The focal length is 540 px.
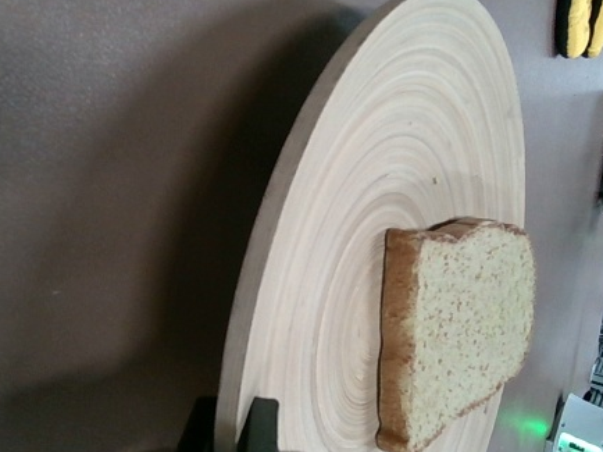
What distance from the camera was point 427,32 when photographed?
0.702 feet

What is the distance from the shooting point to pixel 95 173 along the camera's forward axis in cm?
14.4

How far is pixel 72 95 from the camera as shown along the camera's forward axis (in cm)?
13.5

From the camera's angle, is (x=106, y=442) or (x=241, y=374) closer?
(x=241, y=374)

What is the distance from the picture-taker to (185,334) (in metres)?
0.182

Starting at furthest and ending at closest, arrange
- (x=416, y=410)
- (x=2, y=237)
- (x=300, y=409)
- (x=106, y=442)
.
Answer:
(x=416, y=410) > (x=300, y=409) > (x=106, y=442) > (x=2, y=237)

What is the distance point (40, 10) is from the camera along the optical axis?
0.125 meters

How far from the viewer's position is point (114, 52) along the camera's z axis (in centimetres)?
14.4

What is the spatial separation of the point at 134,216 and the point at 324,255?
0.076 metres

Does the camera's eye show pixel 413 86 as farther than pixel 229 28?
Yes

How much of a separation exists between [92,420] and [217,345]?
55mm

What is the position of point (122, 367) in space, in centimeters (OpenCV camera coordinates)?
(-5.5, 4.4, 16.1)

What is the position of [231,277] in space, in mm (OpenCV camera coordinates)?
(-26, 19, 198)

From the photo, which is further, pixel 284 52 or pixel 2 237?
pixel 284 52

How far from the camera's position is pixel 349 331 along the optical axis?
23.9 centimetres

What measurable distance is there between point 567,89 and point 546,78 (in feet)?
0.391

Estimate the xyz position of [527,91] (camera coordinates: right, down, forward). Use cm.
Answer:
(20.4, -12.2, 50.6)

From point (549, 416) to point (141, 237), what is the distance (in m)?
1.123

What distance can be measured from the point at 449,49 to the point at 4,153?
186 millimetres

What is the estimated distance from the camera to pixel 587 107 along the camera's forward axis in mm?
794

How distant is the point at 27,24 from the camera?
0.123m

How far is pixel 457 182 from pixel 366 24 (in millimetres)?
150

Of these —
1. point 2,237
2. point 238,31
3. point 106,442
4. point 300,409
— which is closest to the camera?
point 2,237
